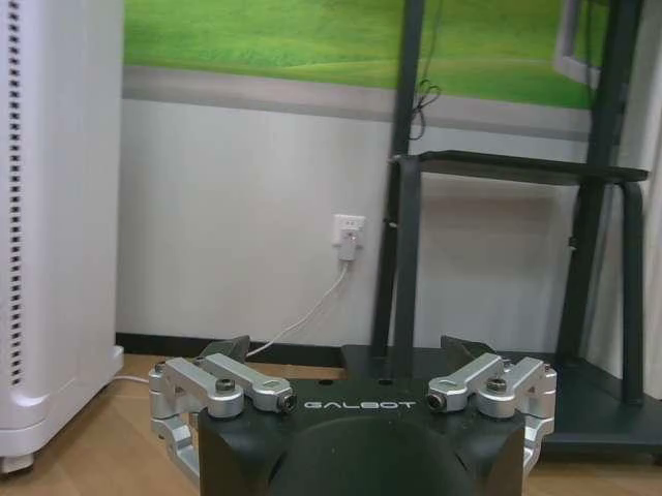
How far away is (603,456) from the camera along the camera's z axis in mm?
822

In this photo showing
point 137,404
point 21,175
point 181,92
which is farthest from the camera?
point 181,92

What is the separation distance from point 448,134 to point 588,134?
0.393 meters

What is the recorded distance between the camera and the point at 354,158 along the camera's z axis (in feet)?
3.523

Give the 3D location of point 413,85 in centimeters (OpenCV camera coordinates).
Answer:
(20.0, -38.4, 91.9)

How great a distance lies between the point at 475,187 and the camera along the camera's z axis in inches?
43.32

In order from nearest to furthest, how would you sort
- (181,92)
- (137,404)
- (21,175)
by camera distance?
1. (21,175)
2. (137,404)
3. (181,92)

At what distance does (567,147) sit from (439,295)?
21.19 inches

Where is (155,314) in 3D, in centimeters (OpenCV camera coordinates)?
(-46.5, 16.9, 110.4)

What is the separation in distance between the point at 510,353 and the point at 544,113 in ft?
2.188

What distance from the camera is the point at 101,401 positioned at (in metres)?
0.865

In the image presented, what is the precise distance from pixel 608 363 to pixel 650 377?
0.341ft

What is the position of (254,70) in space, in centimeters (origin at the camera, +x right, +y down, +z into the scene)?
(-18.1, -46.7, 102.9)

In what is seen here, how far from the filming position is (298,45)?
102.6 cm

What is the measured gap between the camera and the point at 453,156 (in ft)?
2.545

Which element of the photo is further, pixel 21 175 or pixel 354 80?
pixel 354 80

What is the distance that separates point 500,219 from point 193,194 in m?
0.835

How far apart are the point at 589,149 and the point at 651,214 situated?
0.719ft

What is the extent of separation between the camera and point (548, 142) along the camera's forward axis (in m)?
1.098

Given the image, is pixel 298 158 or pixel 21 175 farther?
pixel 298 158

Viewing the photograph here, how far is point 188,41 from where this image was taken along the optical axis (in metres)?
1.010

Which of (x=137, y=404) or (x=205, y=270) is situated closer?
(x=137, y=404)

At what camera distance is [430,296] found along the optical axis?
1137 millimetres
